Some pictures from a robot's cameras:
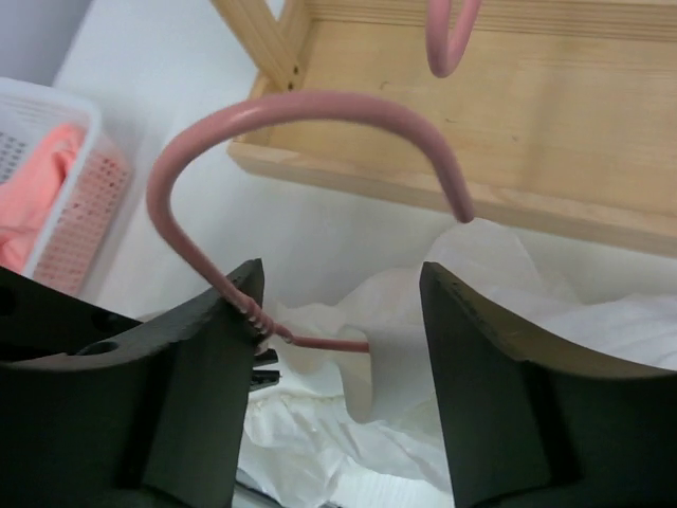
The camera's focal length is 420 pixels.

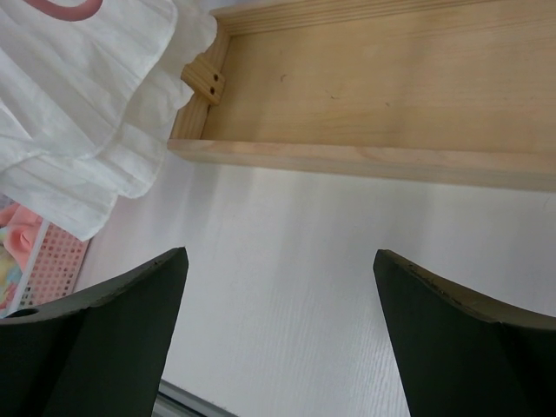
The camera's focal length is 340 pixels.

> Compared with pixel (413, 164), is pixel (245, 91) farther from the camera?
yes
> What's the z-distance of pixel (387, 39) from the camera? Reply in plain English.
I'd estimate 42 cm.
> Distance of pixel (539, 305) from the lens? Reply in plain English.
Roughly 29 cm.
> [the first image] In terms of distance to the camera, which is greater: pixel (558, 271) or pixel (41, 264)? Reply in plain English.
Pixel (41, 264), it's more distant.
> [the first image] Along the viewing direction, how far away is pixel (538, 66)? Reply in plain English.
Depth: 45 cm.
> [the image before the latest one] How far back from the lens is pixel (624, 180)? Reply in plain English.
40 cm or so.
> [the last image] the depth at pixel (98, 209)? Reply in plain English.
Roughly 34 cm.
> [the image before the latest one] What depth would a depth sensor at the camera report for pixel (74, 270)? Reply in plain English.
Somewhere near 47 cm.
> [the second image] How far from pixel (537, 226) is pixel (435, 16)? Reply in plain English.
Straight line: 27 cm.
